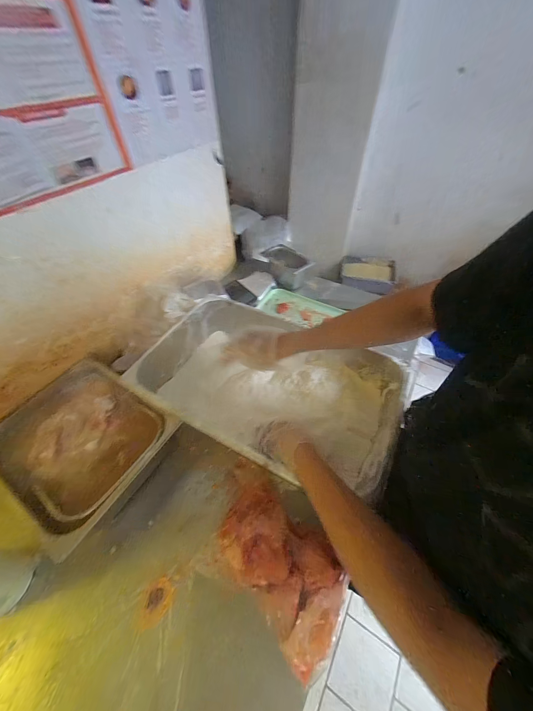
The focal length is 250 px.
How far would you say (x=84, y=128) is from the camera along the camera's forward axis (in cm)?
44.8

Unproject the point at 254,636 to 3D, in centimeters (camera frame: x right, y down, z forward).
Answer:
(-1.9, 42.9, 38.2)

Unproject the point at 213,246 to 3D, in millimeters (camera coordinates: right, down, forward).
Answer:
(-181, -376, 859)

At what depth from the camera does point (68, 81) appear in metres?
0.41

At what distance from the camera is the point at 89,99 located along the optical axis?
0.43 metres

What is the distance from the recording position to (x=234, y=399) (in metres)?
0.59

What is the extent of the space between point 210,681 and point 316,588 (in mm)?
201

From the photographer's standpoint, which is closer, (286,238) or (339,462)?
(339,462)

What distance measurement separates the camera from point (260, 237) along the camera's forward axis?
1.84m

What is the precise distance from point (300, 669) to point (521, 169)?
6.881ft

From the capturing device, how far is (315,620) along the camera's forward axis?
361 millimetres

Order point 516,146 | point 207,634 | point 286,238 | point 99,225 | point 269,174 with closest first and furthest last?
point 207,634 < point 99,225 < point 516,146 < point 269,174 < point 286,238

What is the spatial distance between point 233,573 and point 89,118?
31.78 inches

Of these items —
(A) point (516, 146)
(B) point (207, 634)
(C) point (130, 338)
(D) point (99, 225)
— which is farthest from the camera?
(A) point (516, 146)

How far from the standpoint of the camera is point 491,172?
1.31 metres

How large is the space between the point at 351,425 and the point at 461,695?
364 millimetres

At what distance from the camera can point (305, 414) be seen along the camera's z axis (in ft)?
1.86

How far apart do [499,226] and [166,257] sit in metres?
1.99

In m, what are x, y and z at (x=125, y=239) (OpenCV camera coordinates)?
(-0.344, -0.283, 0.608)

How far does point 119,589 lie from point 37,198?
686 mm

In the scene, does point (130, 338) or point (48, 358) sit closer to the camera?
point (48, 358)

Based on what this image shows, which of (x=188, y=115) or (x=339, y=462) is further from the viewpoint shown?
(x=188, y=115)

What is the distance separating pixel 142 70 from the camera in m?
0.49
